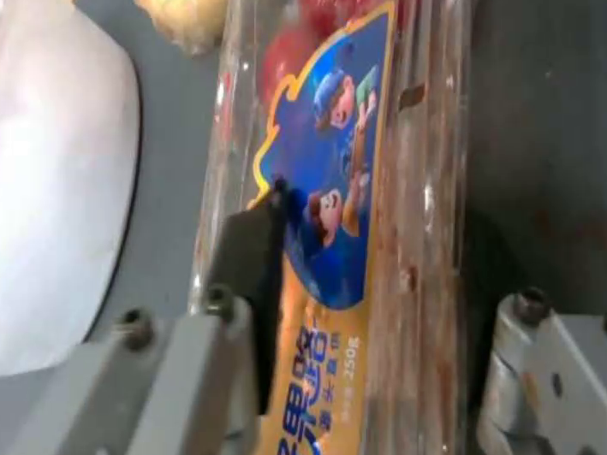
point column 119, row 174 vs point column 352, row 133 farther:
Point column 119, row 174.
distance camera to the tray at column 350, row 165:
119mm.
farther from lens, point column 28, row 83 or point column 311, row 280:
Point column 28, row 83.
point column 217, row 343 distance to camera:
76mm.
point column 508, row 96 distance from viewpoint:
115mm.
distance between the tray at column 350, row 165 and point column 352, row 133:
7mm.
